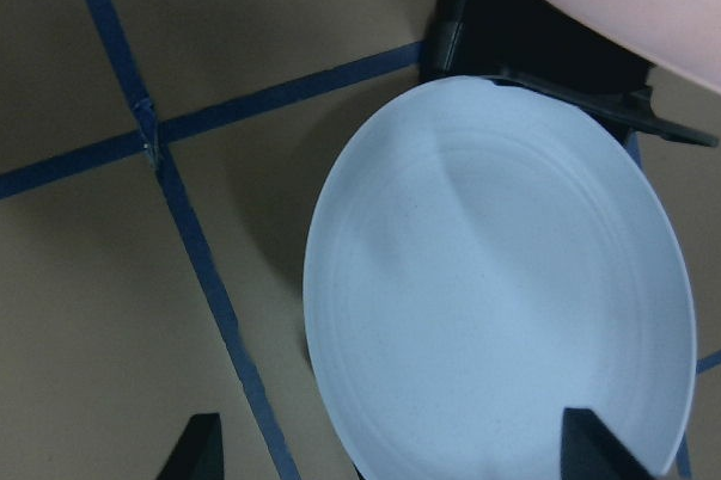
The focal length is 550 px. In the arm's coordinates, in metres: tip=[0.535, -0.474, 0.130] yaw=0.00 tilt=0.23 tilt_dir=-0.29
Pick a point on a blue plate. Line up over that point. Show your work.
Blue plate: at (495, 297)
Where the gripper would land: (338, 337)
Offset right in the image ≈ 0.084 m
Offset up in the image ≈ 0.002 m
Image right, in the arm's axes = (cos(yaw), sin(yaw)) = (cos(0.00), sin(0.00)) = (1.000, 0.000)
Image up, in the arm's axes = (-sin(yaw), cos(yaw)) = (0.000, 1.000)
Move = offset right × image right + offset up × image up = 0.084 × (1.000, 0.000) + 0.002 × (0.000, 1.000) = (0.084, 0.002) m
Target = tip + move = (0.535, -0.474) + (0.084, 0.002) = (0.619, -0.472) m
Length of the move = √(0.084² + 0.002²) = 0.084 m
Lined up already (within 0.02 m)? 0.084 ≥ 0.02, so no
